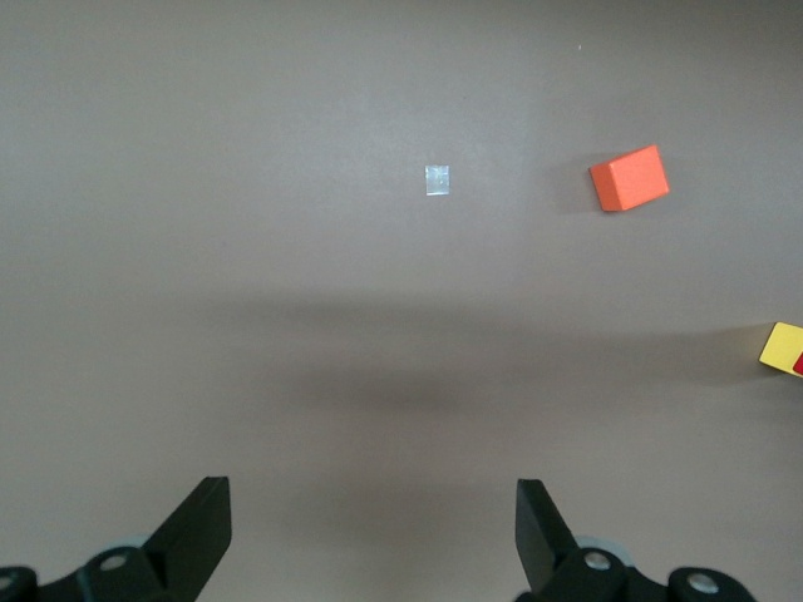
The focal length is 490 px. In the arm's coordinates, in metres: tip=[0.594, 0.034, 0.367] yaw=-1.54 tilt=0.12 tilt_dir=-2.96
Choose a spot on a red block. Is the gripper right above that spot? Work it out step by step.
Red block: at (629, 181)
Going straight down, the gripper lands at: (389, 295)
Gap right in the image ~ 0.237 m
Gap up in the image ~ 0.115 m
Image right, in the arm's axes = (cos(yaw), sin(yaw)) = (cos(-1.54), sin(-1.54)) = (0.031, -1.000)
Image up, in the arm's axes = (-sin(yaw), cos(yaw)) = (1.000, 0.031)
Move = gap right * image right + gap up * image up = 0.237 * (0.031, -1.000) + 0.115 * (1.000, 0.031) = (0.122, -0.233) m
Target = tip + move = (0.594, 0.034) + (0.122, -0.233) = (0.716, -0.199) m
Distance to move = sqrt(0.122**2 + (-0.233)**2) = 0.263 m
Lined up (within 0.02 m)? 0.263 >= 0.02, so no
